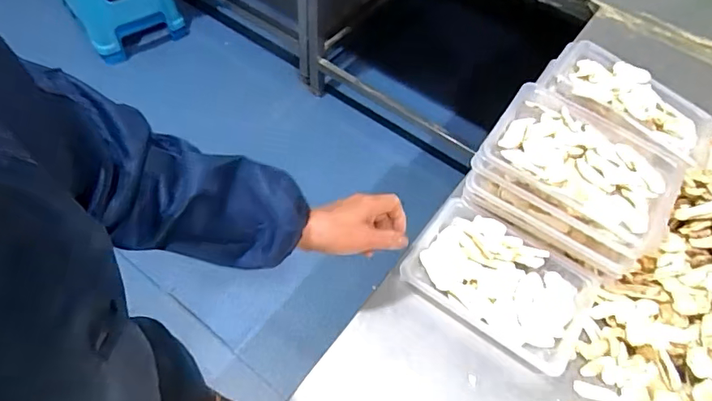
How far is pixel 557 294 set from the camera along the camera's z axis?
58.4 centimetres

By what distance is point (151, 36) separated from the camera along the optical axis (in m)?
1.80

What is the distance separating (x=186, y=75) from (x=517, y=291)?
5.571ft

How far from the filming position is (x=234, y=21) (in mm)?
1935

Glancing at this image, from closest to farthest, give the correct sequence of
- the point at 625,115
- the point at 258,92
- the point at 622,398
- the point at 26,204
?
the point at 26,204 → the point at 622,398 → the point at 625,115 → the point at 258,92

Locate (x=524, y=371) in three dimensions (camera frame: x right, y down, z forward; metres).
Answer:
(0.192, 0.194, 0.550)

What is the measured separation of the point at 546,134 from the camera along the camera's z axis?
0.57 metres

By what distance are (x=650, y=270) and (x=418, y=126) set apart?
1124 millimetres

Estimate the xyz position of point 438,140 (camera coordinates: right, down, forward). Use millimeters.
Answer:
(280, -206, 1642)

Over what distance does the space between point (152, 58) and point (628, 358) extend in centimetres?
190.8

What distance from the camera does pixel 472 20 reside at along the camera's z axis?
6.481ft

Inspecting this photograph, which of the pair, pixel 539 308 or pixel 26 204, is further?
pixel 539 308

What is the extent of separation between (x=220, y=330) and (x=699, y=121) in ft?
3.64

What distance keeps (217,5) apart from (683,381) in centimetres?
188.5

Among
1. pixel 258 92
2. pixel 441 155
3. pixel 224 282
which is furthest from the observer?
pixel 258 92

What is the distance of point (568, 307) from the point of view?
57.7cm

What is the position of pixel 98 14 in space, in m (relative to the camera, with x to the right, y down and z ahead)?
(-0.909, -0.657, 1.704)

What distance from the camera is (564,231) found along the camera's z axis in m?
0.57

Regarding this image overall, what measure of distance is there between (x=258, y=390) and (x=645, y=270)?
3.049 ft

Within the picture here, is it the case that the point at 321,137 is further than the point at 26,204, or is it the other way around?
the point at 321,137

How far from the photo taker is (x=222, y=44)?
187.8cm

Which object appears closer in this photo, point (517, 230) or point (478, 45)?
point (517, 230)

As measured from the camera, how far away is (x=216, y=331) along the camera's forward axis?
125.3cm
